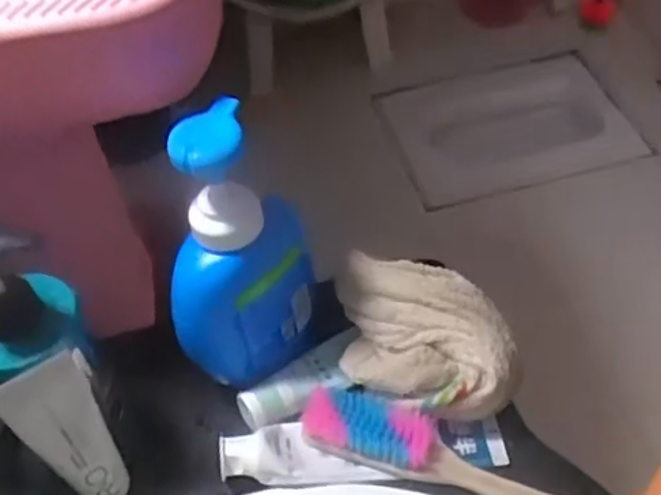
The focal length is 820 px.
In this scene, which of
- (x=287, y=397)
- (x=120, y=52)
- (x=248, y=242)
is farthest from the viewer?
(x=287, y=397)

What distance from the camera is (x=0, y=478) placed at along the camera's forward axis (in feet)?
1.786

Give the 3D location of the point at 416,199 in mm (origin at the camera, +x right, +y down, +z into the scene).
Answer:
(203, -111, 1910)

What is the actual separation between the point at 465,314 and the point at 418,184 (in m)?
1.350

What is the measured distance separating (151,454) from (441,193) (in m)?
1.387

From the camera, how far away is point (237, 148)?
48.2 cm

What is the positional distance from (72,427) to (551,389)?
6.454 ft

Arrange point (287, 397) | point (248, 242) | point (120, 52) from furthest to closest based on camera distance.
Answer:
1. point (287, 397)
2. point (248, 242)
3. point (120, 52)

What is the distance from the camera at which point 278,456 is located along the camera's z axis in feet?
1.826

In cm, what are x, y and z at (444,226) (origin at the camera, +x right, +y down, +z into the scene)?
(27.7, -4.9, 197.8)

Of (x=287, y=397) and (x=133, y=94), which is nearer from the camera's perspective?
(x=133, y=94)

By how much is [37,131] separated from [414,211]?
1462mm

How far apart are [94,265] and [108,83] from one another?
30.4 centimetres

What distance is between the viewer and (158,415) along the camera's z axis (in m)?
0.626

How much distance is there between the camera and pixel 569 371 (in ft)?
7.444

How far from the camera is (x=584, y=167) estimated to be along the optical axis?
1.929 meters

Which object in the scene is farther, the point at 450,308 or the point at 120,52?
the point at 450,308

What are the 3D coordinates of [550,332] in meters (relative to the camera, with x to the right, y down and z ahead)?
(0.604, 0.234, 2.208)

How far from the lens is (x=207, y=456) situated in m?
0.589

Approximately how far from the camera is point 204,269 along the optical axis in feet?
1.759

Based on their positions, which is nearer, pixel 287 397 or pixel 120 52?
pixel 120 52

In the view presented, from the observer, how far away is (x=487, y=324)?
56.4 cm
